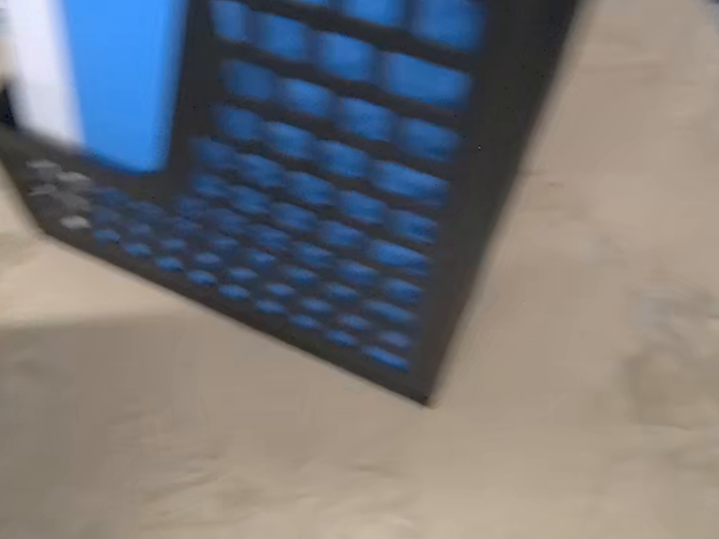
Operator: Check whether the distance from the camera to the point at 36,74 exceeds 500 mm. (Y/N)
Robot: N
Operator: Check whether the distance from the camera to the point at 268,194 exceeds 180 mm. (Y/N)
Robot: Y
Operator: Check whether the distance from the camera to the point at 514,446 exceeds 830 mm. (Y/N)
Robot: N
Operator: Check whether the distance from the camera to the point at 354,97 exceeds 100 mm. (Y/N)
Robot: Y
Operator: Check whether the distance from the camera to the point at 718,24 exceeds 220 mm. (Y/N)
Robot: Y
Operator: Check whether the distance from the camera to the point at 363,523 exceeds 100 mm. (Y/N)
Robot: Y
